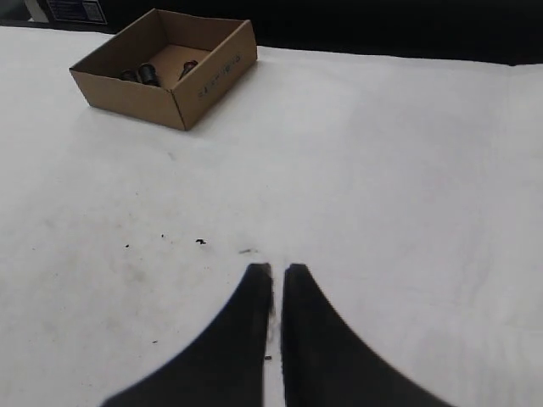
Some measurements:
pixel (x=64, y=343) distance to camera	12 inches
measured depth of pixel (x=97, y=230)	15 inches
pixel (x=135, y=320) or pixel (x=40, y=263) in front	Pixel (x=135, y=320)
pixel (x=210, y=135) distance from viewpoint	17 inches
farther from lens, pixel (x=469, y=251) or pixel (x=426, y=103)	Pixel (x=426, y=103)
pixel (x=426, y=103) / pixel (x=469, y=251) distance	7 inches
